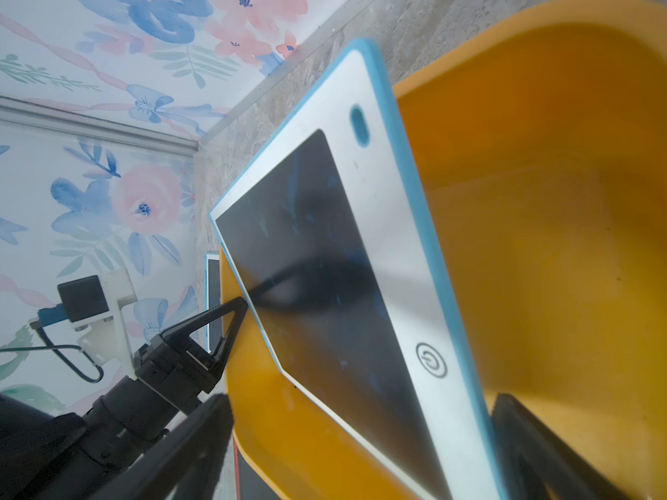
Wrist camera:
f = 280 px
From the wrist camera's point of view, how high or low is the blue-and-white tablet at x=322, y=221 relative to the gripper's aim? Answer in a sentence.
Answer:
That's 4.6 centimeters up, gripper frame.
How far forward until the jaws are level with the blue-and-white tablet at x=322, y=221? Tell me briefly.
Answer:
Still 4.6 centimeters.
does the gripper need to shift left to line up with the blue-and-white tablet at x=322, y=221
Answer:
yes
